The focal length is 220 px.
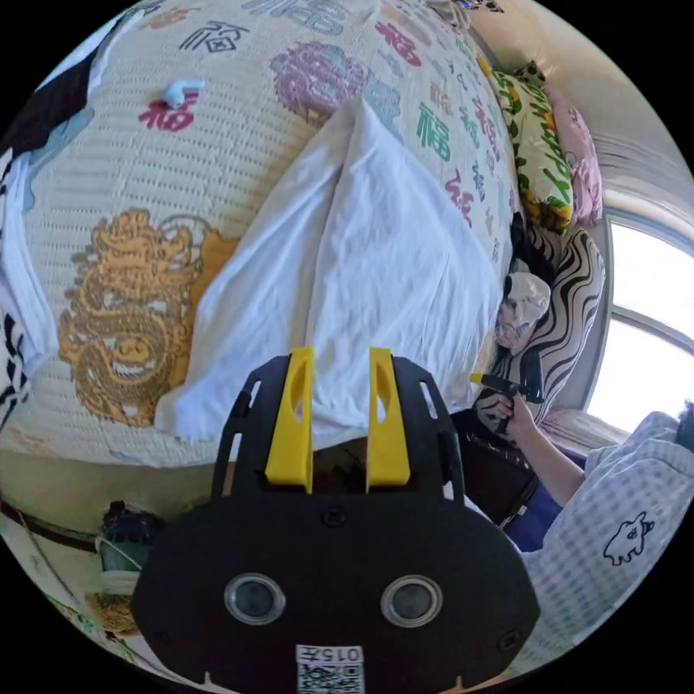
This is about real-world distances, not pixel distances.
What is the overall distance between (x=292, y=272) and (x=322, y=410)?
162 mm

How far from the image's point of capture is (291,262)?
19.2 centimetres

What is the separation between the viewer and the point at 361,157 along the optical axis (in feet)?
0.63

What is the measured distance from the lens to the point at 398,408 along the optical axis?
0.274 ft

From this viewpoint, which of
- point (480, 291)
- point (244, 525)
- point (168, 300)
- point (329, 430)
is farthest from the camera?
point (480, 291)

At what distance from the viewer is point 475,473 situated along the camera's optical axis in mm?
749

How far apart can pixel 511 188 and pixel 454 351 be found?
2.606 ft

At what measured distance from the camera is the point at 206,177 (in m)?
0.13

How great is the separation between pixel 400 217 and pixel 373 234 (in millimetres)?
57

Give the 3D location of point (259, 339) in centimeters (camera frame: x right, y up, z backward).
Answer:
(-8.1, 0.6, -19.6)

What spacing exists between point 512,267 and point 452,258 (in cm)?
62.3

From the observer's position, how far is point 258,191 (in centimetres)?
15.6

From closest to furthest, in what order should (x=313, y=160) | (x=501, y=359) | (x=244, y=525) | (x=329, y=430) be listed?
(x=244, y=525), (x=313, y=160), (x=329, y=430), (x=501, y=359)

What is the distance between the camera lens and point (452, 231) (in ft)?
1.13

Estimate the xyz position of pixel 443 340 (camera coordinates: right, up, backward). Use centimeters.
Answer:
(18.6, 1.2, -40.3)

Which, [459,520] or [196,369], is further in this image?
[196,369]

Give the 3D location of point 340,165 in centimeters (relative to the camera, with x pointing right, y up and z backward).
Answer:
(-0.5, 18.9, -18.4)

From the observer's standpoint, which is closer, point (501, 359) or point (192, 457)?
point (192, 457)

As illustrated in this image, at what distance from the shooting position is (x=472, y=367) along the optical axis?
55.6cm

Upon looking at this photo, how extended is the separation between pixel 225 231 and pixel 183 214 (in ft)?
0.13

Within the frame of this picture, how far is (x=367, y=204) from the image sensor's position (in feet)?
0.73

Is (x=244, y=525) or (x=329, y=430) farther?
(x=329, y=430)

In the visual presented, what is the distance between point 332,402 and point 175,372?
0.583ft
